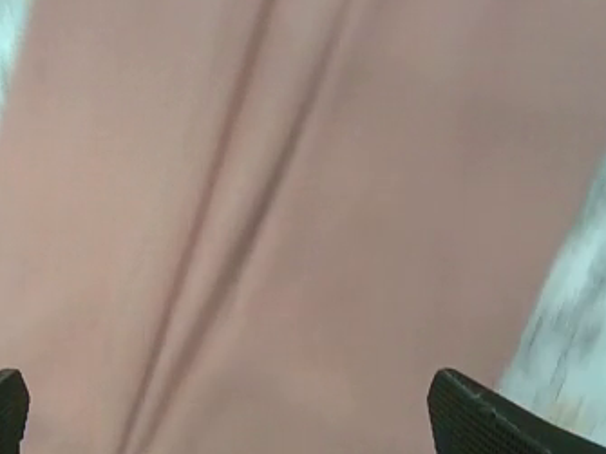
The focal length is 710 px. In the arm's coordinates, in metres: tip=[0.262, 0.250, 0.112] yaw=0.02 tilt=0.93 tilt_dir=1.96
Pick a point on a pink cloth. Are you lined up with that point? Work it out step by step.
Pink cloth: at (322, 87)
Going straight down, the gripper lands at: (369, 344)
Offset right in the image ≈ -0.018 m
Offset up in the image ≈ 0.092 m
Image right, in the arm's axes = (cos(yaw), sin(yaw)) = (cos(0.02), sin(0.02)) = (1.000, 0.020)
Image up, in the arm's axes = (-sin(yaw), cos(yaw)) = (-0.020, 1.000)
Move = offset right × image right + offset up × image up = -0.018 × (1.000, 0.020) + 0.092 × (-0.020, 1.000) = (-0.020, 0.092) m
Goal = tip + move = (0.262, 0.250) + (-0.020, 0.092) = (0.242, 0.342) m
Distance to move = √((-0.020)² + 0.092²) = 0.094 m
Lined up (within 0.02 m)? 0.094 ≥ 0.02, so no
